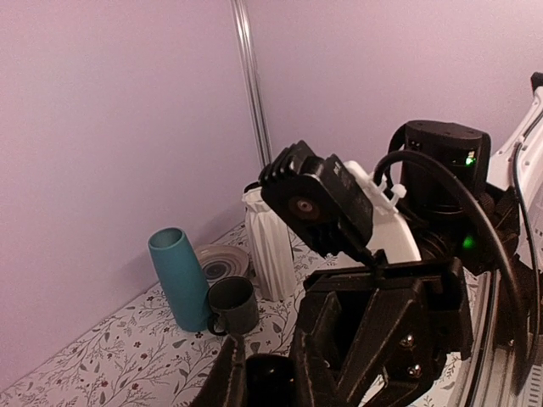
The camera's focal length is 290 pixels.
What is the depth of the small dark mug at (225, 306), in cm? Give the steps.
Real span ≈ 8.9 cm
Opposite edges: (209, 306), (256, 306)
Apparent span = 256 - 209 = 47 px
Distance = focal length · real span / apparent span = 290 · 8.9 / 47 = 54.9 cm
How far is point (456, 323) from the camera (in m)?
0.114
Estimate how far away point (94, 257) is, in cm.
57.0
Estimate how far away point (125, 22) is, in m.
0.519
